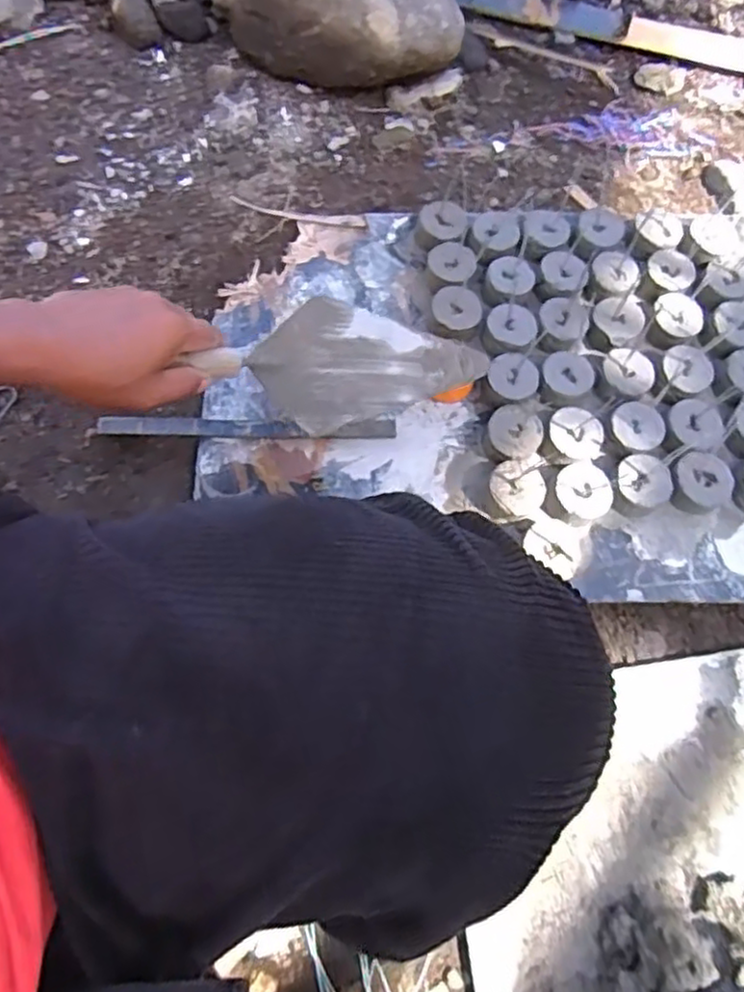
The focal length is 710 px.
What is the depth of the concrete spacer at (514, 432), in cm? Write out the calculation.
Edge pixels: (484, 432), (545, 432)
Physical span ≈ 6.1 cm
Span in pixels = 545 - 484 = 61 px
Depth = focal length × physical span / span in pixels = 710 × 6.1 / 61 = 71.0 cm
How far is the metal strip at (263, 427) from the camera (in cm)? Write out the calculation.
Edge pixels: (95, 427), (395, 429)
Physical span ≈ 30.4 cm
Span in pixels = √((395 - 95)² + (429 - 427)²) = 300 px
Depth = focal length × physical span / span in pixels = 710 × 30.4 / 300 = 71.9 cm
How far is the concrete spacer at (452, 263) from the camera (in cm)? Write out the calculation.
Edge pixels: (426, 263), (477, 263)
Physical span ≈ 5.7 cm
Span in pixels = 477 - 426 = 51 px
Depth = focal length × physical span / span in pixels = 710 × 5.7 / 51 = 79.4 cm
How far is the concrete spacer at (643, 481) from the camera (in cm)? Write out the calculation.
Edge pixels: (642, 454), (642, 515)
Physical span ≈ 5.9 cm
Span in pixels = 515 - 454 = 61 px
Depth = focal length × physical span / span in pixels = 710 × 5.9 / 61 = 68.7 cm
